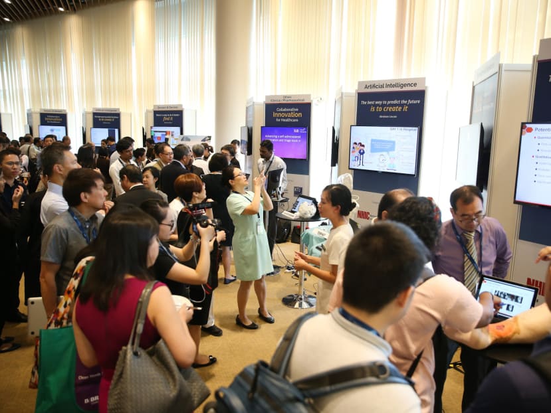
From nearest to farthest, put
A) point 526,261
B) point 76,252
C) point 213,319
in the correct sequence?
point 76,252 < point 526,261 < point 213,319

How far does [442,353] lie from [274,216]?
4194 mm

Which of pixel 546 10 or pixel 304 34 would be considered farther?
pixel 304 34

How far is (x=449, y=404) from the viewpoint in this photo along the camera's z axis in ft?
8.67

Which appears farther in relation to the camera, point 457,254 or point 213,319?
point 213,319

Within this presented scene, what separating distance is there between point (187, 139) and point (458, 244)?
7447 millimetres

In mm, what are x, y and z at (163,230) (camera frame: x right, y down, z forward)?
(-584, 122, 2113)

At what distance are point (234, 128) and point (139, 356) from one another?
7.87 meters

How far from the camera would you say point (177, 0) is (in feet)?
35.0

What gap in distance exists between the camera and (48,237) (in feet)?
6.89

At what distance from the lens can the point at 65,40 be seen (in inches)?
513

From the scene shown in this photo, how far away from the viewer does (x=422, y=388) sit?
4.42ft

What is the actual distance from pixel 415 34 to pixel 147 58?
8.00 meters

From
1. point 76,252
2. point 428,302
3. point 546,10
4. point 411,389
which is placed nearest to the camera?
point 411,389

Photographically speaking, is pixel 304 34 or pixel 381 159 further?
pixel 304 34

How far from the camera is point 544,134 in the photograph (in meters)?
2.71

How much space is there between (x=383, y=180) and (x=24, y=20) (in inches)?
582

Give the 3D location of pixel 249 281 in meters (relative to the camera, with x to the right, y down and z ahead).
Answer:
(-0.22, 0.65, 3.52)

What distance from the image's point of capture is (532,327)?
1.58 meters

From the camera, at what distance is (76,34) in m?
12.8

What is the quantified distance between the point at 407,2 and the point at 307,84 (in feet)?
7.61

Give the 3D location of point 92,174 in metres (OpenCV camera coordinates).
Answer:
(-1.00, -0.18, 2.23)

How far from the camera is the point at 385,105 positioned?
461 cm
